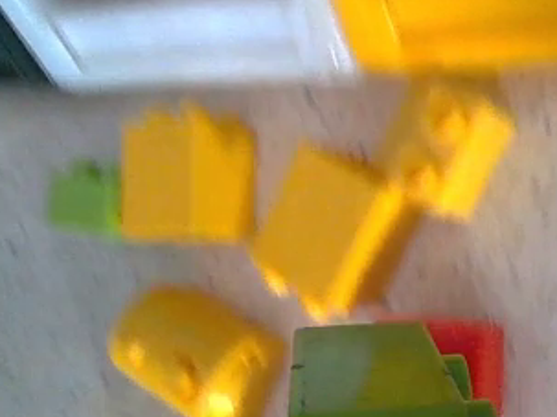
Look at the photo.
Input: Determine the distance from the surface at (102, 83) to the surface at (495, 78).
Output: 13.4 centimetres
Input: Determine the distance from the surface at (173, 136) to the surface at (260, 379).
Output: 8.2 centimetres
Input: Determine the distance from the surface at (539, 85) to the surface at (256, 202).
Output: 10.3 centimetres
Input: From where this photo was taken, how far away is the surface at (102, 83)?
Output: 25.8 centimetres
Input: What is the distance between the camera and the surface at (539, 85)?
Output: 19.9 centimetres
Input: I need the depth offset of the surface at (173, 136) relative to the surface at (335, 184), please.
Output: 3.5 centimetres
Input: Camera distance of the surface at (256, 202)?
Output: 25.2 centimetres
Input: Say the depth of the surface at (260, 379).
Output: 23.5 centimetres
